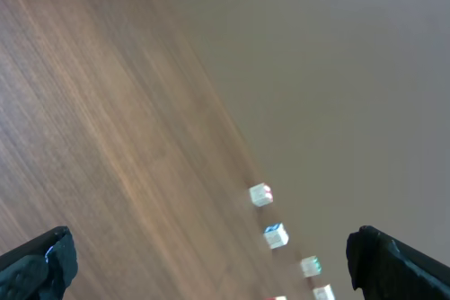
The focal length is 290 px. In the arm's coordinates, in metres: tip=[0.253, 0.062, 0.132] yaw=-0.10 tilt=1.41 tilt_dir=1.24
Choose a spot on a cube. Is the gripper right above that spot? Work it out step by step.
Cube: at (274, 233)
Spot straight below the gripper: below the picture
Error right in the picture ≈ 0.353 m
Error up in the picture ≈ 0.212 m
Picture right, in the arm's axes = (cos(yaw), sin(yaw)) = (cos(-0.10), sin(-0.10)) = (0.995, -0.100)
Picture up, in the arm's axes = (-sin(yaw), cos(yaw)) = (0.100, 0.995)
Move = error right · picture right + error up · picture up = 0.353 · (0.995, -0.100) + 0.212 · (0.100, 0.995) = (0.372, 0.176) m
Goal = tip + move = (0.253, 0.062) + (0.372, 0.176) = (0.625, 0.238) m
Distance to move = √(0.372² + 0.176²) = 0.412 m
Lined up (within 0.02 m)? 0.412 ≥ 0.02, so no
